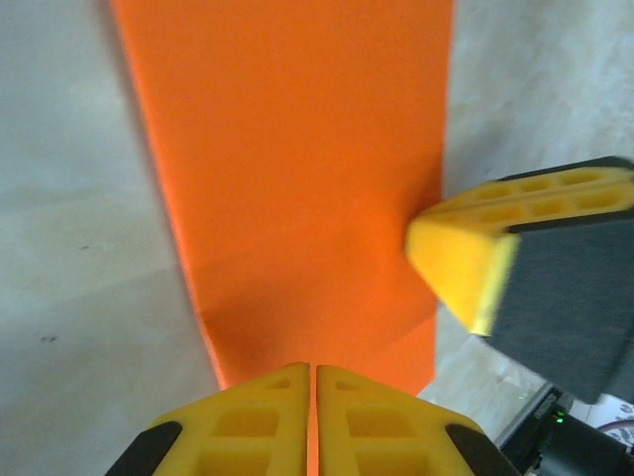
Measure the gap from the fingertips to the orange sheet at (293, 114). about 64 mm
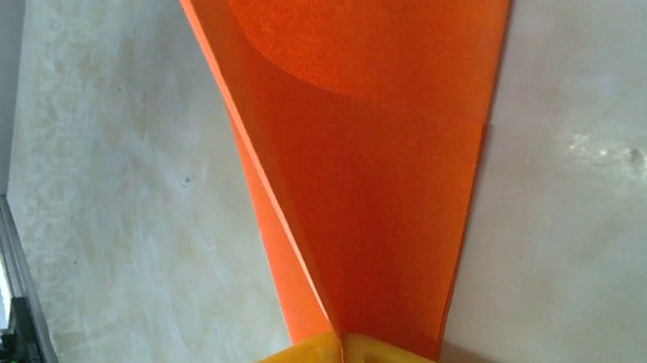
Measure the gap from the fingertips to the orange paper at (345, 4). about 69 mm
